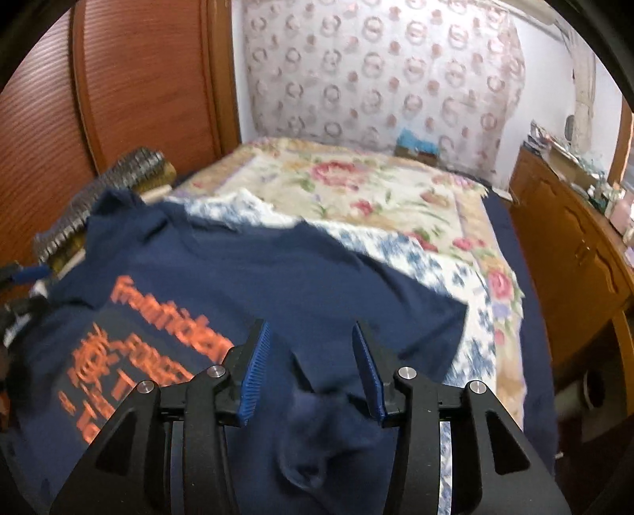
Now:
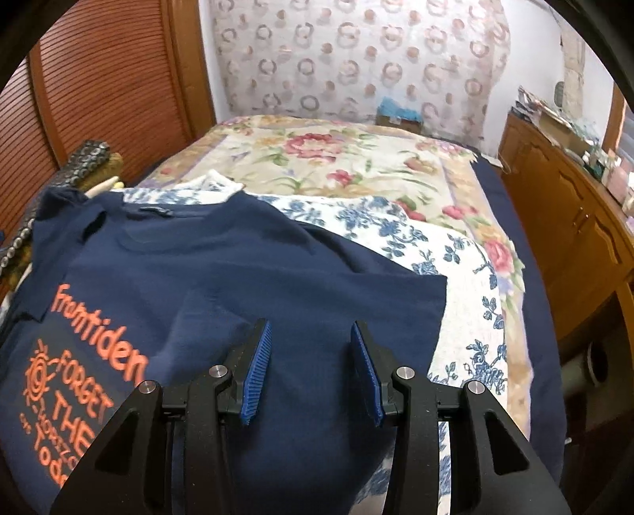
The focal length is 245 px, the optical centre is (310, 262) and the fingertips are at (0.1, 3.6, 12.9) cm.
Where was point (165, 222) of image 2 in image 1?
[234, 237]
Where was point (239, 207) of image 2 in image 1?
[304, 234]
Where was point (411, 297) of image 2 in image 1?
[431, 315]
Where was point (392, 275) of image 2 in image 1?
[419, 295]
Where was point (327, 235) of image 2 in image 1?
[373, 261]
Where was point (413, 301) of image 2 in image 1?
[432, 318]
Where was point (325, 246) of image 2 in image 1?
[372, 270]
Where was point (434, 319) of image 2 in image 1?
[446, 335]
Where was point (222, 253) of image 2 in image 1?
[289, 268]
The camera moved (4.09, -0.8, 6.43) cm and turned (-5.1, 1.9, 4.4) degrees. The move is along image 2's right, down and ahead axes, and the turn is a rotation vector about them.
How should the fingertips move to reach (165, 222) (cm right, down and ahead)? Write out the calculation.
Match in image 1: (234, 237)
Lens distortion: too large to triangulate
Depth by eye ≈ 20.6 cm
Right of the camera ≈ -14.1 cm
Down from the camera ≈ -3.9 cm
From the fingertips = (right, down, depth) - fingertips = (-14.1, -3.9, 20.6) - (0.1, 3.6, 12.9) = (-14.2, -7.5, 7.7) cm
If I closed now, would that point be between the fingertips? no
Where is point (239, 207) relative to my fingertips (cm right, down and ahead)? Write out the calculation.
Match in image 1: (304, 234)
Lens distortion: small
Without the rotation = (304, 234) rotated by (5.1, -1.9, -4.4) degrees = (293, 212)
Shift in x = 293 - 239 = 54 px
Pixels from centre = 293 - 310 = -17 px
Depth = (focal length * move right - pixels from centre * move ahead) / shift = (245 * 4.09 - (-17) * 6.43) / 54 = (1002.05 - (-109.31)) / 54 = 1111.36 / 54 = 20.6 cm
Right of the camera ≈ -6.2 cm
Down from the camera ≈ -4.9 cm
From the fingertips = (right, down, depth) - fingertips = (-6.2, -4.9, 20.6) - (0.1, 3.6, 12.9) = (-6.3, -8.5, 7.7) cm
If I closed now, would that point be between the fingertips? no
